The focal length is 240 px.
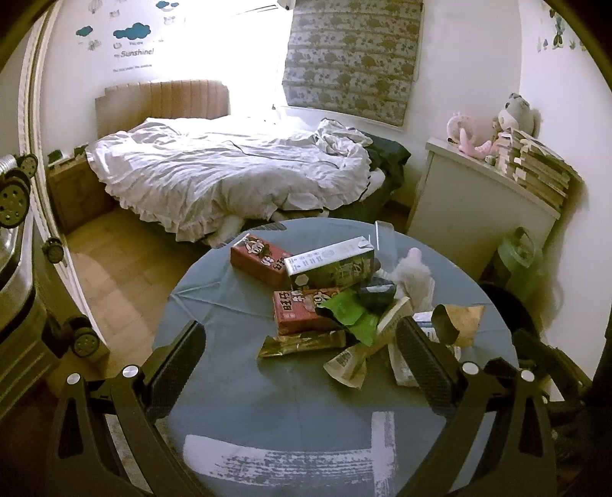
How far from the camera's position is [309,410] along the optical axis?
0.194 meters

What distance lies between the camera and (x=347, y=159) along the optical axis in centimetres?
123.4

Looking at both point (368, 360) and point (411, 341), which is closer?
point (411, 341)

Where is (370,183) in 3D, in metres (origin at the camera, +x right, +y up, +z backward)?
(0.372, 0.385, -1.170)

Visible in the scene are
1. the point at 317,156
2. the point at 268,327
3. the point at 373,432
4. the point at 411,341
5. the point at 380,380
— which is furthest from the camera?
the point at 317,156

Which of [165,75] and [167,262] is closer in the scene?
[167,262]

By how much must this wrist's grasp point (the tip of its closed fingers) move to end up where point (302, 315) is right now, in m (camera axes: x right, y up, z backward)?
(0.003, -0.029, -0.118)

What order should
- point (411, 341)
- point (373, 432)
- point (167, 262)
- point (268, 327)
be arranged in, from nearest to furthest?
point (411, 341) < point (373, 432) < point (268, 327) < point (167, 262)

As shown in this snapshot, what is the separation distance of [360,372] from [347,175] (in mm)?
972

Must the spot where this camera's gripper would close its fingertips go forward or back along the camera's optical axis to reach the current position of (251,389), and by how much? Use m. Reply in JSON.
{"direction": "forward", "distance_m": 0.074}

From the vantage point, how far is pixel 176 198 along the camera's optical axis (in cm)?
82.5

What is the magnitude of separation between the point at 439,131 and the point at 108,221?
2.614 metres

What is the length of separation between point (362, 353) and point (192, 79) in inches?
108.41

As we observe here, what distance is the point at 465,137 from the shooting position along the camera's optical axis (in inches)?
30.00

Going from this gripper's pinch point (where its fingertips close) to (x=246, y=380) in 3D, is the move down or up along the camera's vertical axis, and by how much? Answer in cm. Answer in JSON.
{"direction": "down", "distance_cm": 9.1}

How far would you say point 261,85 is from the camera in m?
2.032

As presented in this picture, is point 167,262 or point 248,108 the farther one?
point 248,108

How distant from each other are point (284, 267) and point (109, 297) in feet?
3.398

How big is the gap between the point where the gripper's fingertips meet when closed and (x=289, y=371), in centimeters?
12.9

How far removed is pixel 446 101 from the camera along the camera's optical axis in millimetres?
1290

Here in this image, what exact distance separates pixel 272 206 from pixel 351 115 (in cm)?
164.7

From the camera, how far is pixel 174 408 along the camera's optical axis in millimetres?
168

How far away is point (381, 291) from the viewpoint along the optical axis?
263mm

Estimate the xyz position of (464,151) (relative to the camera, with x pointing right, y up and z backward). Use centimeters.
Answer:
(75.9, 48.3, -81.3)

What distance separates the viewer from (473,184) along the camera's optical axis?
2.043 ft

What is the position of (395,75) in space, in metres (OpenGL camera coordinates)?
(0.781, 1.478, -1.389)

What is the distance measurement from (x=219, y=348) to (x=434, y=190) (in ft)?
2.681
